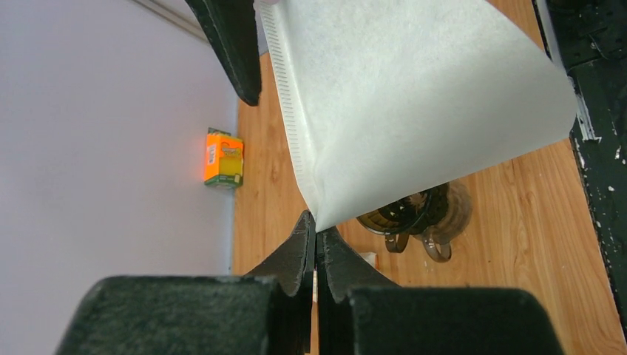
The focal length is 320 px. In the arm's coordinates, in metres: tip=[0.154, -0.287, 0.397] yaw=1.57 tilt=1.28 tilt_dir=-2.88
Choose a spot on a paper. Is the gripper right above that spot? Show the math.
Paper: at (423, 92)
Going straight down, the gripper lands at: (504, 256)
Offset right in the image ≈ 0.066 m (measured parallel to the ground, though from here the point appears left of the landing spot)
Offset up in the image ≈ 0.027 m
Image right, in the arm's axes = (cos(yaw), sin(yaw)) = (cos(1.57), sin(1.57)) = (0.001, 1.000)
Image up, in the arm's axes = (-sin(yaw), cos(yaw)) = (-1.000, 0.001)
Move = offset right × image right + offset up × image up = 0.066 × (0.001, 1.000) + 0.027 × (-1.000, 0.001) = (-0.027, 0.066) m
New position = tip + move = (0.154, -0.287) + (-0.027, 0.066) = (0.127, -0.221) m
Length of the move = √((-0.027)² + 0.066²) = 0.071 m
Lined up (within 0.02 m)? 0.071 ≥ 0.02, so no
